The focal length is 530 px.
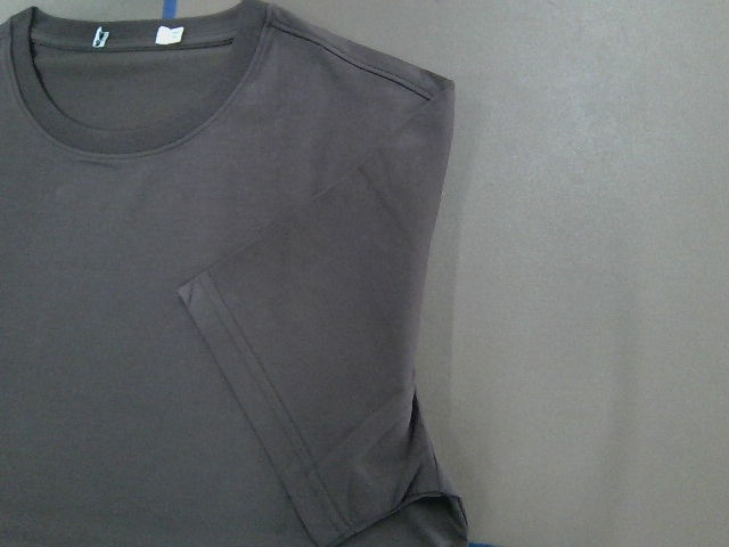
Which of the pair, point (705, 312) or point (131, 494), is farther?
point (131, 494)

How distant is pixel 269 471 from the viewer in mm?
304

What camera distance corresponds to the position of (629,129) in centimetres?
30.0

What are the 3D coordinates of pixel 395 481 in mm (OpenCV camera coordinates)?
(16, 114, 287)

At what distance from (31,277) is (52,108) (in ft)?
0.395

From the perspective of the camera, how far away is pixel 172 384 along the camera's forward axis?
323 millimetres

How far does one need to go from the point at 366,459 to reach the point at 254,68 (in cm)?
25.6

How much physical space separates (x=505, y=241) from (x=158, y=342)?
22.0 centimetres

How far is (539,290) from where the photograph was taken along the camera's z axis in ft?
0.967

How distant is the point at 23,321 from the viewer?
34.8 cm

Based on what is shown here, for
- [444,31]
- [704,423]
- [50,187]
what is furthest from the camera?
[50,187]

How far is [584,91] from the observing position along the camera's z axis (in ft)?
1.010

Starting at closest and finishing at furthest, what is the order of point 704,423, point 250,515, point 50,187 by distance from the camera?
1. point 704,423
2. point 250,515
3. point 50,187

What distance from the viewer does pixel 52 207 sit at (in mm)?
358

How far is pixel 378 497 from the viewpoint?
288 millimetres

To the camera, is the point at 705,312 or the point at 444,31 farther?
the point at 444,31

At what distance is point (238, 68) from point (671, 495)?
1.165 ft

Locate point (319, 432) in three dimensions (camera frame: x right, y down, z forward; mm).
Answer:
(-26, 92, 301)

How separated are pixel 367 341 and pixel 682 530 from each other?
7.36 inches

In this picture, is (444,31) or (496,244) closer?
(496,244)

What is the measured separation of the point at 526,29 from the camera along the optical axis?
1.051 ft

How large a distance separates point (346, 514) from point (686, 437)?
183mm

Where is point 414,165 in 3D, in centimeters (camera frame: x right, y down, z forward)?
(2.9, -6.4, 31.7)
